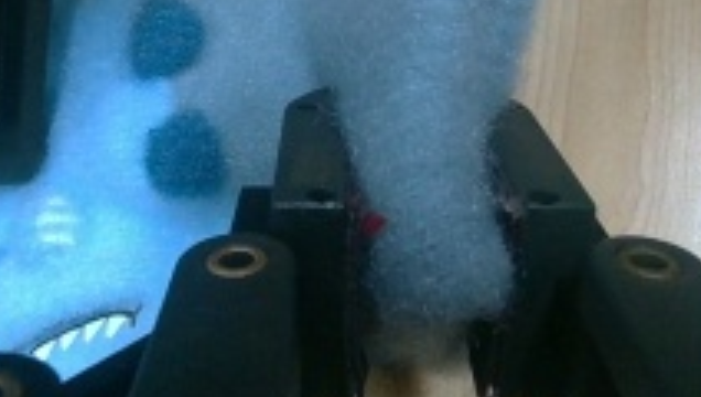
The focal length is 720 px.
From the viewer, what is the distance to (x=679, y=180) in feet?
0.654

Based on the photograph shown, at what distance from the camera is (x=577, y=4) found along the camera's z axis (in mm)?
221

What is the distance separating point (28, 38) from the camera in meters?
0.092

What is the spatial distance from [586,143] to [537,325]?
0.142m

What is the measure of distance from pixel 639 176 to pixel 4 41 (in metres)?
0.168

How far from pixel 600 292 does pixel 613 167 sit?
146mm

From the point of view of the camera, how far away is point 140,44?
10.5 cm

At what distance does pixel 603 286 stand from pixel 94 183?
70mm

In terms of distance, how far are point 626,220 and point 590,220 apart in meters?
0.137

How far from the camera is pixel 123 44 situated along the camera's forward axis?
105 mm

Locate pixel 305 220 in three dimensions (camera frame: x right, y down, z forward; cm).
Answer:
(-0.5, 0.2, 7.3)

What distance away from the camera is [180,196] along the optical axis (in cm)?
10.3

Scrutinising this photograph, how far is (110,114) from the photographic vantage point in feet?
0.338

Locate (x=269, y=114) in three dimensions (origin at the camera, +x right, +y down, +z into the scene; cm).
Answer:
(-1.2, -1.2, 10.2)

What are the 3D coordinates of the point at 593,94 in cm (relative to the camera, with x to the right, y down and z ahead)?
(7.2, -3.1, 21.2)

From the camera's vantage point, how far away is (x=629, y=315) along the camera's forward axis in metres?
0.065

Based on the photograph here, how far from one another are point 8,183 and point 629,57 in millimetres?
176

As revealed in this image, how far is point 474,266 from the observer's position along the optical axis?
0.078 m
